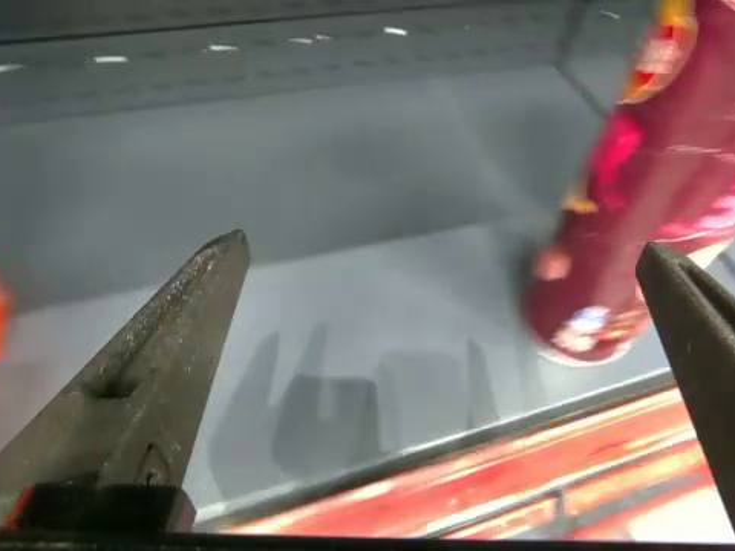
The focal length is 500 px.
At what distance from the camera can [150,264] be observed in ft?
0.96

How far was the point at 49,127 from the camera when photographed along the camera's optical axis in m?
0.35

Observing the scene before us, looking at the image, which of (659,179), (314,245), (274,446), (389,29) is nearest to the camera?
(659,179)

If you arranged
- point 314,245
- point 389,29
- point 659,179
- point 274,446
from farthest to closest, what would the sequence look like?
point 389,29, point 314,245, point 274,446, point 659,179

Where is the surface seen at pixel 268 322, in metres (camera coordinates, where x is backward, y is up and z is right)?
(-0.273, -0.025, -0.052)

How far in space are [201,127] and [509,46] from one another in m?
0.26

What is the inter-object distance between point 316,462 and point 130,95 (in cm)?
29.1

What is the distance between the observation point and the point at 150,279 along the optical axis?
0.29 m

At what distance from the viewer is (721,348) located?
0.09m

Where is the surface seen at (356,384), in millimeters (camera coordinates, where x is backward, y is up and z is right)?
(-255, -56, -5)

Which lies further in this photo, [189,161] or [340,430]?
[189,161]

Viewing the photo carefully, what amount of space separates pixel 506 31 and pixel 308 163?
20.4cm

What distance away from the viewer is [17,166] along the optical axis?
1.082ft

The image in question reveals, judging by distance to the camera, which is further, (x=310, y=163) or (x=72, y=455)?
(x=310, y=163)

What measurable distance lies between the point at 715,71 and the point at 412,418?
187 millimetres

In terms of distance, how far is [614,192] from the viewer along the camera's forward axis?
18.8 centimetres

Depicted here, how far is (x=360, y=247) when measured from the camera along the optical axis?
305 millimetres

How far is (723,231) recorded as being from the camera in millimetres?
183

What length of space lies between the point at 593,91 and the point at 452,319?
25.8cm

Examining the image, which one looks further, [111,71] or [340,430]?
[111,71]

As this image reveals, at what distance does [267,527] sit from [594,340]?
17.7 centimetres

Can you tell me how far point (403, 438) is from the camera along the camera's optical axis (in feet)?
0.78

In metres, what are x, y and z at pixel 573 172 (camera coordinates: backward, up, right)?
(-0.354, 0.075, 0.151)
